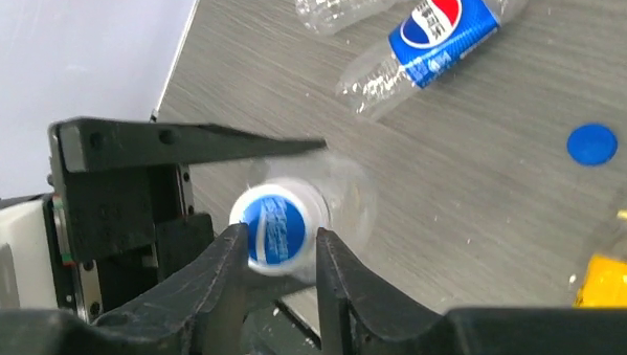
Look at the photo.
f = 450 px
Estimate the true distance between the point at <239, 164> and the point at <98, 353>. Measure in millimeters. The estimated distance from the point at <98, 353> to the point at <239, 164> is 543 millimeters.
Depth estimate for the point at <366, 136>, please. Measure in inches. The range from the camera to the point at <366, 136> is 18.2 inches.
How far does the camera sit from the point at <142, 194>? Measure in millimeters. Along the camera's viewing axis, the point at <142, 194> is 218 millimeters out.
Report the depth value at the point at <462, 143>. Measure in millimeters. The camera is separated from the point at <462, 143> by 403 millimeters.
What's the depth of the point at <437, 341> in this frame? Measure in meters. The point at <437, 341> is at a depth of 0.037 meters.
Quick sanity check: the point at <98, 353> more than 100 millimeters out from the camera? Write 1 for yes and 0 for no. 0
